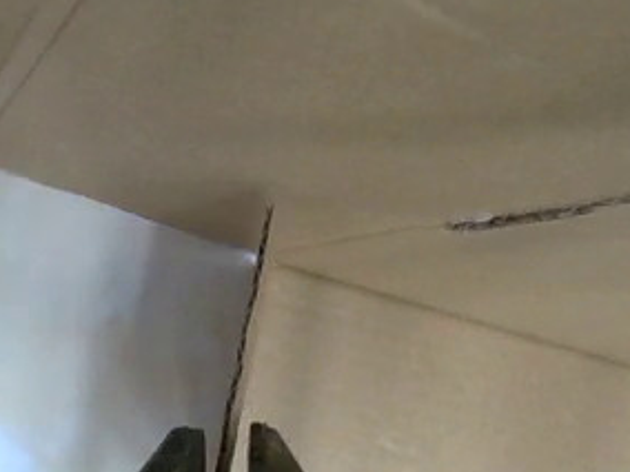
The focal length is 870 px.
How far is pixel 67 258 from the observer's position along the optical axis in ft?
0.54

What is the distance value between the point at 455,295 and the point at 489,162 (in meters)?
0.06

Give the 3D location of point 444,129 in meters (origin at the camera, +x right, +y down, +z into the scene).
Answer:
(0.018, -0.015, 0.132)

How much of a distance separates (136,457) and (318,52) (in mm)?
91

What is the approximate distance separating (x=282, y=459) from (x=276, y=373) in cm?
5.8

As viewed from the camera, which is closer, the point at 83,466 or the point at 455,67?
the point at 455,67

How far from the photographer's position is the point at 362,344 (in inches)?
7.56

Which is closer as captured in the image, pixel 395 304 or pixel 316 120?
pixel 316 120

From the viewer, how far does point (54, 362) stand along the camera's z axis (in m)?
0.16

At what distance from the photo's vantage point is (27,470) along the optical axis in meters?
0.16

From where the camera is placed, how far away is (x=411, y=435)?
197 mm

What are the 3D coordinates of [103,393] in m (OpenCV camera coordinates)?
(-0.041, 0.031, 0.164)

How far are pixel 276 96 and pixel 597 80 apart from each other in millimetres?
42

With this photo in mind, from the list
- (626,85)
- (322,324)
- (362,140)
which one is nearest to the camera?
(626,85)

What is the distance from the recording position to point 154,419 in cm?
16.9

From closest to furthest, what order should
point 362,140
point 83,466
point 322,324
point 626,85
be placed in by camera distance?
point 626,85, point 362,140, point 83,466, point 322,324

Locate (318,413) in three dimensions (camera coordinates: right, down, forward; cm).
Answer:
(0.1, 3.8, 18.6)

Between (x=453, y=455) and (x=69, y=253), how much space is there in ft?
0.33

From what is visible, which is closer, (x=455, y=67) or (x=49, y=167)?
(x=455, y=67)

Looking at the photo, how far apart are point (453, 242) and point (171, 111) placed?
63 millimetres

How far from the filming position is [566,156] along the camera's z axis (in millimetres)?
135

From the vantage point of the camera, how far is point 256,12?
0.361ft

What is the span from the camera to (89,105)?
134 mm
